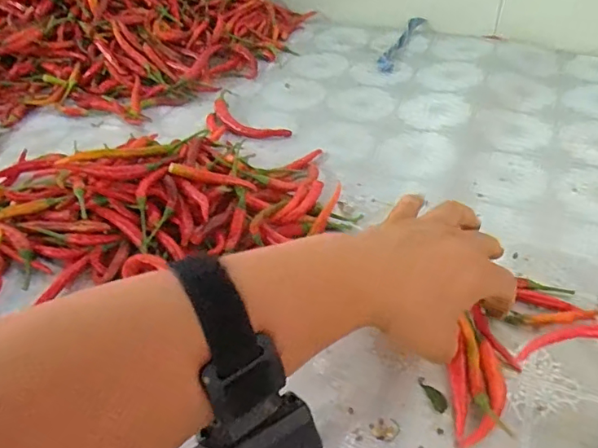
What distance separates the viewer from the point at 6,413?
19.2 centimetres

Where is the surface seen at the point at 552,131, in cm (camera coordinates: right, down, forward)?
(25.9, -9.4, 51.8)

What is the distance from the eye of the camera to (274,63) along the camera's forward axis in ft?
2.210

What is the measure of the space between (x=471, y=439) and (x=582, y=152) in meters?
0.329

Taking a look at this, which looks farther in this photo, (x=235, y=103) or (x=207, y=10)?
(x=207, y=10)

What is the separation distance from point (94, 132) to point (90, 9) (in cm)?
19.6

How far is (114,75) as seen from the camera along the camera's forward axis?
24.02 inches

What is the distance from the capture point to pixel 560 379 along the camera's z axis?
1.053ft

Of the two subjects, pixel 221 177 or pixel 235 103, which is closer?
pixel 221 177

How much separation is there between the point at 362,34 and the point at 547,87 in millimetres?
274

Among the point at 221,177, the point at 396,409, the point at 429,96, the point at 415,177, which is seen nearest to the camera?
the point at 396,409

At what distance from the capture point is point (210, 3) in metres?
0.705

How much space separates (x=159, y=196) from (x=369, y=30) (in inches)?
18.40

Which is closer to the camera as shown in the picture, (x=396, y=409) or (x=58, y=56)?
(x=396, y=409)

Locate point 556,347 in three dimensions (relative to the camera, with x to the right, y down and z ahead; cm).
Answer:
(17.0, 8.2, 33.6)

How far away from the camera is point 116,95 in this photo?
608 millimetres

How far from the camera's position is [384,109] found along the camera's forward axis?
0.563 metres

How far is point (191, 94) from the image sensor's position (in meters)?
0.612

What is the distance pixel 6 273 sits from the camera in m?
0.417

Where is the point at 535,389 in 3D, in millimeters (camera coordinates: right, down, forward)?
(147, 103, 316)

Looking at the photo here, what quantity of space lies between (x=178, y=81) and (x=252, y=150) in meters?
0.178

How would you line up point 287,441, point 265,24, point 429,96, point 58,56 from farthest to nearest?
point 265,24
point 58,56
point 429,96
point 287,441

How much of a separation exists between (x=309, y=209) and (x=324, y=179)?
0.203 ft
